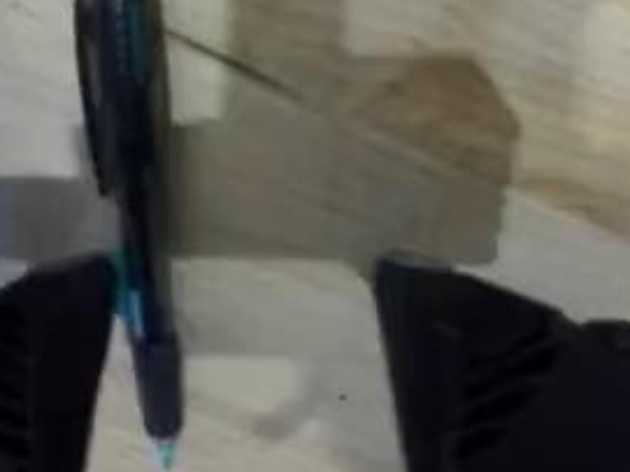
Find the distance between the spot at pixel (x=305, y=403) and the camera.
0.234 meters
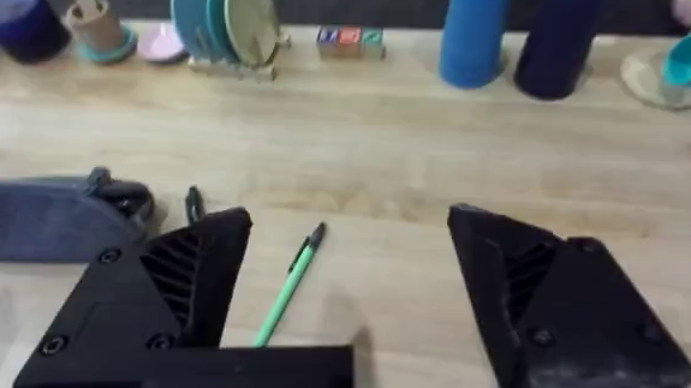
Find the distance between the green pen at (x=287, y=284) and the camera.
0.436 meters
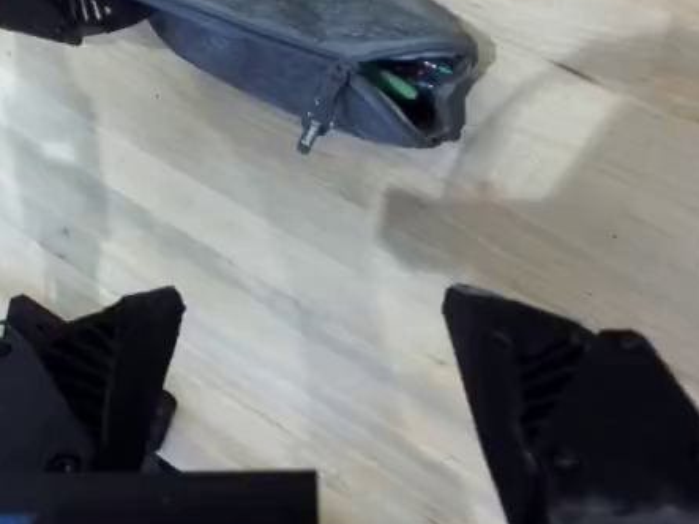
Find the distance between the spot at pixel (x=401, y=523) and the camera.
0.469 meters
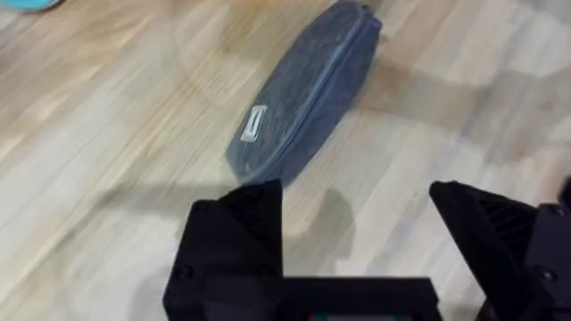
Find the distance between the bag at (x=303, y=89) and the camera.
0.297 meters
